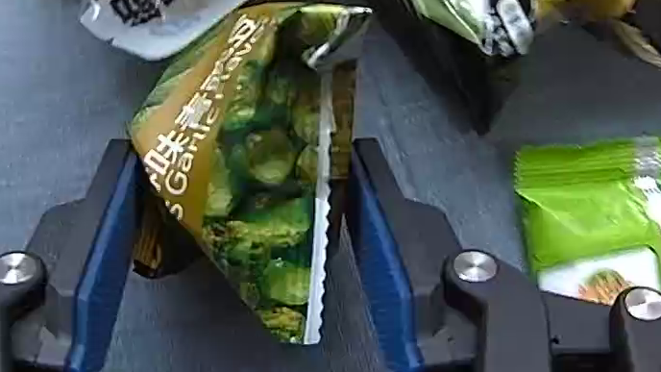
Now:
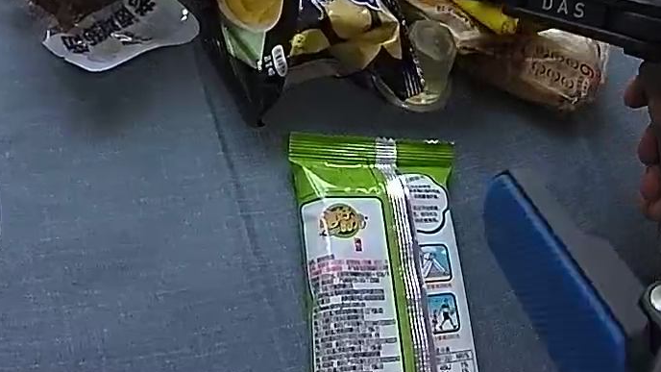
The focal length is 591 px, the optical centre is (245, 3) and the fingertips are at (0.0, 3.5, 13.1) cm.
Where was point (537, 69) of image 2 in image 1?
out of view
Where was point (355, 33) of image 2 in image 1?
out of view
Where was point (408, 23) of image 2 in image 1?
out of view
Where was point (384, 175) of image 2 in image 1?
[647, 198]
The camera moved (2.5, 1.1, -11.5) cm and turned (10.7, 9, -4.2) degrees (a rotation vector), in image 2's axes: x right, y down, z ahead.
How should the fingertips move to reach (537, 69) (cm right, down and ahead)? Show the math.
Same point in image 1: out of view, so can't triangulate
Estimated depth ≈ 30.1 cm
Right of the camera ≈ 16.3 cm
Down from the camera ≈ 3.7 cm
From the fingertips = (right, down, depth) - fingertips = (16.3, 3.7, 30.1) - (0.0, 3.5, 13.1) = (16.3, 0.2, 17.0) cm
Between the fingers? no
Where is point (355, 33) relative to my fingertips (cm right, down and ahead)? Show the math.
Same point in image 1: out of view, so can't triangulate
Estimated depth ≈ 26.8 cm
Right of the camera = (x - centre x) * depth / focal length = (355 - 245) * 26.8 / 591 = 5.0 cm
Down from the camera = (y - centre y) * depth / focal length = (33 - 3) * 26.8 / 591 = 1.4 cm
From the fingertips = (right, down, depth) - fingertips = (5.0, 1.4, 26.8) - (0.0, 3.5, 13.1) = (5.0, -2.1, 13.7) cm
Between the fingers? no
